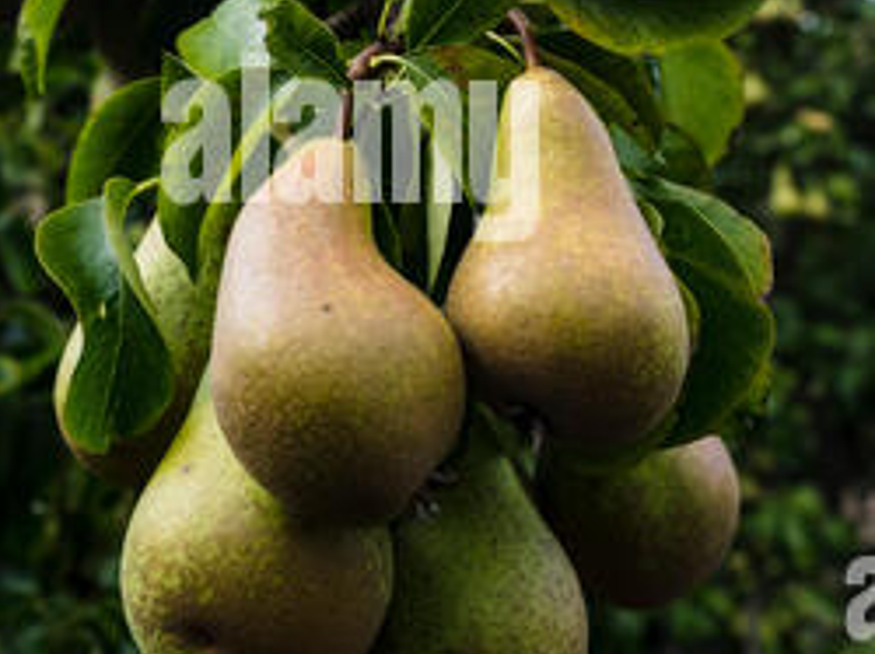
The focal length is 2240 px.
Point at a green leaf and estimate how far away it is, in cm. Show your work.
Position in the image: (106, 323)
Opposite edges: (85, 201), (127, 438)
Size in the image = √((127 − 85)² + (438 − 201)²) = 241 px
Physical size ≈ 6.6 cm
Depth = focal length × physical size ÷ size in the image = 2240 × 6.6 ÷ 241 = 61.3 cm
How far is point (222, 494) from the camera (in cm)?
58.3
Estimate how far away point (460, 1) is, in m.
0.63
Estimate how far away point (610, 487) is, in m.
0.65
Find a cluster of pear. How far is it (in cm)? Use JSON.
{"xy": [400, 459], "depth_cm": 55.2}
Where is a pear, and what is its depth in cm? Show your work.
Position in the image: (568, 281)
Opposite edges: (530, 71), (603, 452)
Size in the image = √((603 − 530)² + (452 − 71)²) = 388 px
Physical size ≈ 10.0 cm
Depth = focal length × physical size ÷ size in the image = 2240 × 10.0 ÷ 388 = 57.7 cm
